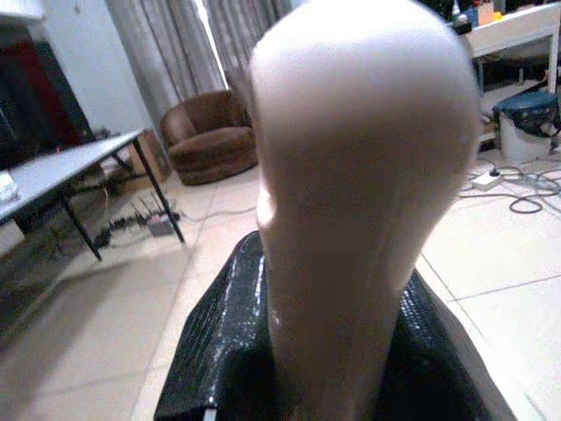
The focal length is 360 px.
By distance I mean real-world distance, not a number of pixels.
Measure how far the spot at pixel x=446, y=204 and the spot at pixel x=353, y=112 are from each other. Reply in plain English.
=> Around 3 centimetres.
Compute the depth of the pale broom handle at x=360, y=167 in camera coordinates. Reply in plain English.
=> Somewhere near 6 centimetres.
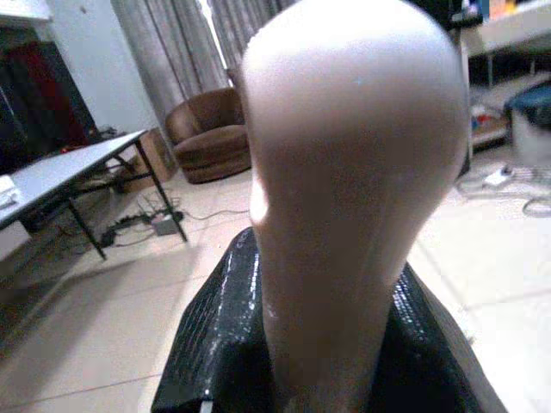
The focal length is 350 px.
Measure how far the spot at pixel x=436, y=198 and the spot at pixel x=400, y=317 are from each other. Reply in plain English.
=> Around 2 centimetres.
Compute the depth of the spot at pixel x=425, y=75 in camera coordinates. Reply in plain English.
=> Somewhere near 5 centimetres.
